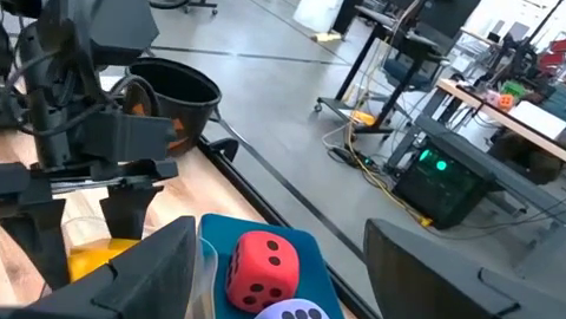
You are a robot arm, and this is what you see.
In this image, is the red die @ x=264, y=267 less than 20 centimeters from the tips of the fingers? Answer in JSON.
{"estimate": false}

